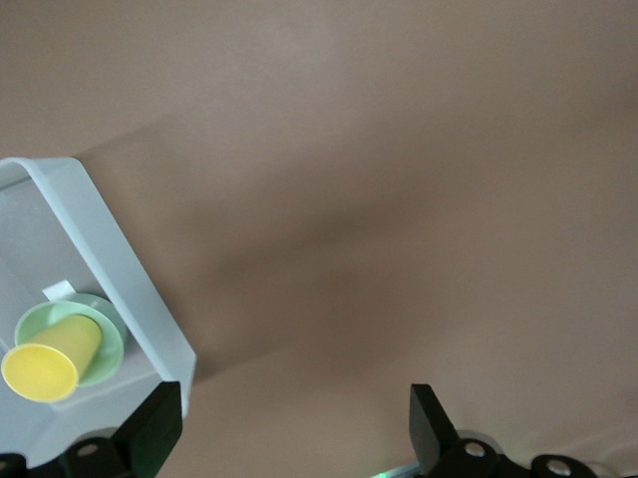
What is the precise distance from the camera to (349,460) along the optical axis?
0.63 metres

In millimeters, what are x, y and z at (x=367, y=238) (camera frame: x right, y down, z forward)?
(59, -6, 503)

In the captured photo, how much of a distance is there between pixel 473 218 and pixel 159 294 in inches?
16.68

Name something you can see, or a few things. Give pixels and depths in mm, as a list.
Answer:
- yellow cup (51, 360): 418 mm
- green bowl (111, 355): 496 mm

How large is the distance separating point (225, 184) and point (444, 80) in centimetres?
28.5

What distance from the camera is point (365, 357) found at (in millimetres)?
563

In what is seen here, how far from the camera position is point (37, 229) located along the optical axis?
1.516 ft

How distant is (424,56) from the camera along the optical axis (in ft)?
1.44

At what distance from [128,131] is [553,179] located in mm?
528

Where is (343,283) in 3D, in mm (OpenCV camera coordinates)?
(29, 54, 521)

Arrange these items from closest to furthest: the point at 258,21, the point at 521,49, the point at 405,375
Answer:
the point at 258,21 < the point at 521,49 < the point at 405,375

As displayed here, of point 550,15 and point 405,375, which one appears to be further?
point 405,375

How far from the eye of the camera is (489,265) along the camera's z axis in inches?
20.95

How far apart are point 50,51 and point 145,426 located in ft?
1.48

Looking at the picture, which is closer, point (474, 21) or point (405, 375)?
point (474, 21)

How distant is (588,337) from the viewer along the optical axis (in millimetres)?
587

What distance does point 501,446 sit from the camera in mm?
646

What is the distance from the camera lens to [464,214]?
1.654 ft
